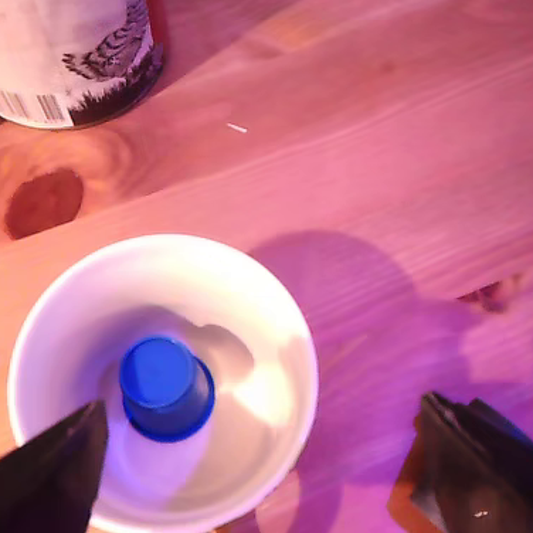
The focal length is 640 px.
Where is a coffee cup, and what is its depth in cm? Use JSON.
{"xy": [265, 312], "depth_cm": 18.5}
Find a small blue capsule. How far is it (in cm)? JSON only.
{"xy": [163, 389], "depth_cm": 20.0}
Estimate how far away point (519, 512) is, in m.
0.088
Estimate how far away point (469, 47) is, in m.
0.308
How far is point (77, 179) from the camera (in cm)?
28.1
